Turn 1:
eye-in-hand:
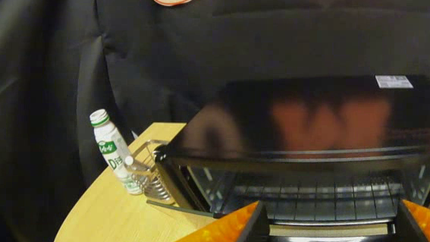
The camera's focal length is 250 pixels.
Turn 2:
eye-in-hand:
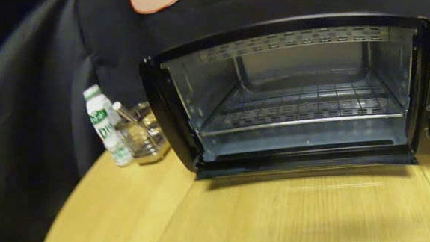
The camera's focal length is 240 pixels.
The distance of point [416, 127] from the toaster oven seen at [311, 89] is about 20.7 centimeters.
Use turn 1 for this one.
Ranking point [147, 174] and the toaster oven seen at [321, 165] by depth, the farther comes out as point [147, 174].
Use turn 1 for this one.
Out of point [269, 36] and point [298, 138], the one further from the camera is point [269, 36].
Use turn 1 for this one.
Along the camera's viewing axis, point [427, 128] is 14.7 centimeters out.
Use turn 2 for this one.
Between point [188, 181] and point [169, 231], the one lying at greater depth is point [188, 181].
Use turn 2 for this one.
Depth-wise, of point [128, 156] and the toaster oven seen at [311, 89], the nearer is the toaster oven seen at [311, 89].
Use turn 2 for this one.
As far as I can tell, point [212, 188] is 29.0 centimeters from the camera.
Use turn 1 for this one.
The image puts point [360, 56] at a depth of 49.0 centimeters.
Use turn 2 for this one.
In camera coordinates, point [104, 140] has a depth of 43.6 centimeters.
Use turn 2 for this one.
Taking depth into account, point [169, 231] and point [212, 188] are 7.9 centimeters apart.
